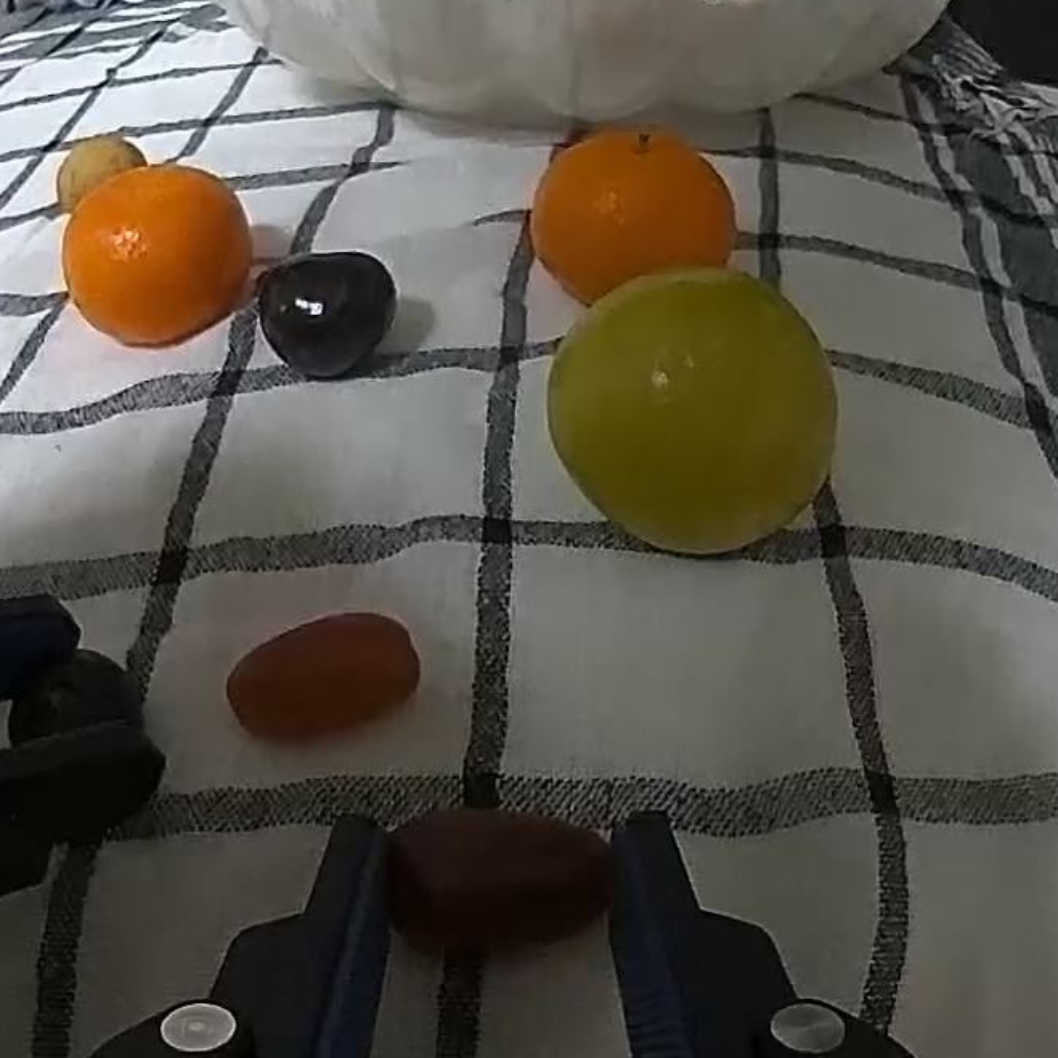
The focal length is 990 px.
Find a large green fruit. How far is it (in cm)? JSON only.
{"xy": [689, 410], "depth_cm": 14.7}
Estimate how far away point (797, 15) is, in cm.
21.9
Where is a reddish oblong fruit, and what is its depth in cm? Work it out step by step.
Position in the image: (323, 675)
Opposite edges: (233, 712), (414, 647)
Size in pixels = sqrt((414 - 233)^2 + (712 - 647)^2) = 192 px
Actual size ≈ 3.0 cm
Distance = focal length * actual size / size in pixels = 990 * 3.0 / 192 = 15.5 cm
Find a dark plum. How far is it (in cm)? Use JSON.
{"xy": [328, 310], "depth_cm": 19.6}
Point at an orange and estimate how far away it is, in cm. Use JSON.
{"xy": [633, 214], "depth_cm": 20.0}
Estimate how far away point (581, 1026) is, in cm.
12.1
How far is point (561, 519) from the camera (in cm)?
17.9
